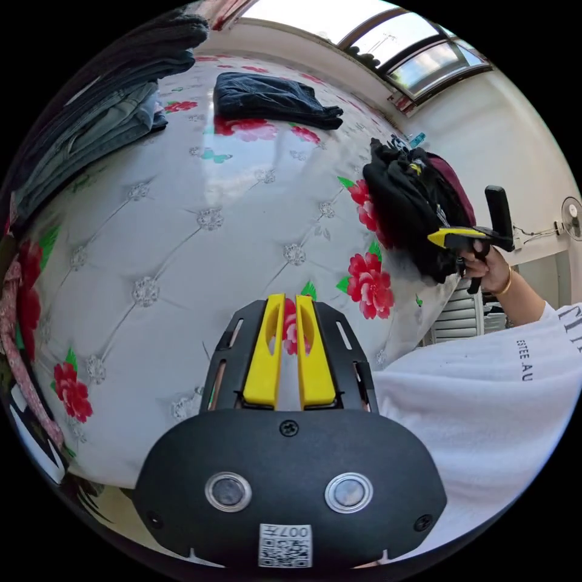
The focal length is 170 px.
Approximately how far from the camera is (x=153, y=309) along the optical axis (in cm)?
14.7

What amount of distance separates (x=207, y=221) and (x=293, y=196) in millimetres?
145

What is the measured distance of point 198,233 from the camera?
0.598 feet

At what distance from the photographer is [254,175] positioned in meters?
0.231

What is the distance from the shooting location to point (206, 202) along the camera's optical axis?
0.191 metres

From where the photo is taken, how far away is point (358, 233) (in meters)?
0.306

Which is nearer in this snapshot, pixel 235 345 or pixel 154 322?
pixel 235 345

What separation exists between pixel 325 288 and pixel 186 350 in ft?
0.647

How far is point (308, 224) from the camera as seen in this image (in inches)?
10.08

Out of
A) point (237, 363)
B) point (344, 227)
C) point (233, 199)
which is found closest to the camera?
point (237, 363)

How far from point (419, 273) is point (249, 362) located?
503mm

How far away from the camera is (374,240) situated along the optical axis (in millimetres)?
328

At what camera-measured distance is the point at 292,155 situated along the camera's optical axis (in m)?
0.277

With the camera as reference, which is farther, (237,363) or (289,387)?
(289,387)

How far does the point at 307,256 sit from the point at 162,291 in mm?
193

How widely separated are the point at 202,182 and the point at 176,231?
8.7 cm

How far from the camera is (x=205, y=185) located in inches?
7.60

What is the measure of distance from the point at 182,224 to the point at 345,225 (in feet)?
0.878

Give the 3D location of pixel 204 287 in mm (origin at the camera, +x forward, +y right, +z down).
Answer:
(177, -99, -10)

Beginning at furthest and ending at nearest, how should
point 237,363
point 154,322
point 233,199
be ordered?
point 233,199, point 154,322, point 237,363

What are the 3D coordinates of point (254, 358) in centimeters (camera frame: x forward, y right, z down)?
(7.6, -1.8, 2.9)

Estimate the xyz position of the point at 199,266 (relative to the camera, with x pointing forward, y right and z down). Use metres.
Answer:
(0.178, -0.107, -0.034)

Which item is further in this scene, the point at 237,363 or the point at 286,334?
the point at 286,334
